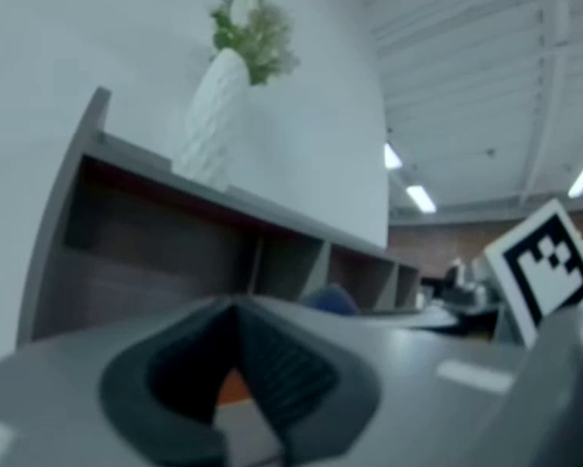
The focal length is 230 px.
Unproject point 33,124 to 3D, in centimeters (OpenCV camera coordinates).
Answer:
(-29.0, -11.2, 14.1)

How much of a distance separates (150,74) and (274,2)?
0.682 feet

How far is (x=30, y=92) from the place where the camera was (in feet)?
0.419

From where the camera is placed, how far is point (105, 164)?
13.1cm

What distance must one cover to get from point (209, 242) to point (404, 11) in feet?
6.306

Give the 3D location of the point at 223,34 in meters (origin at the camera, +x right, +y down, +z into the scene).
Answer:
(-0.084, -0.285, 0.249)

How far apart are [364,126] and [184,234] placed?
0.746m

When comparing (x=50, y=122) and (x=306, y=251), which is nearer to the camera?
(x=50, y=122)

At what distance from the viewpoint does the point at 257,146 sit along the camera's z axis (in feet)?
1.332

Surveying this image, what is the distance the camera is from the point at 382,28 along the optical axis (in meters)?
1.306

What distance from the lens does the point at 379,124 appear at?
0.926m

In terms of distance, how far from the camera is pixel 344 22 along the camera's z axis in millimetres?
786

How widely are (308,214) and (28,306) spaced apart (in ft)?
1.603

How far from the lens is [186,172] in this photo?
200 mm

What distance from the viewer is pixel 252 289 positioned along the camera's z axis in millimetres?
399

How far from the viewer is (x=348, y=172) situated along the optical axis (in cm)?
67.9

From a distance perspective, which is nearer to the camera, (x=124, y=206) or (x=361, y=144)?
(x=124, y=206)

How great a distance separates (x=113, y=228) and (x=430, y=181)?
464.2 centimetres

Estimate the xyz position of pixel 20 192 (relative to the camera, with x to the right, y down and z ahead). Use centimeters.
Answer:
(-29.0, -2.8, 14.5)

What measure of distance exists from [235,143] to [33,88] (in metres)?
0.268

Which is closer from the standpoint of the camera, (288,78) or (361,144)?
(288,78)

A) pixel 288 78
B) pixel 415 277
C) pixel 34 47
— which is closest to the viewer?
pixel 34 47

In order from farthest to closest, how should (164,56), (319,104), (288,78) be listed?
(319,104), (288,78), (164,56)
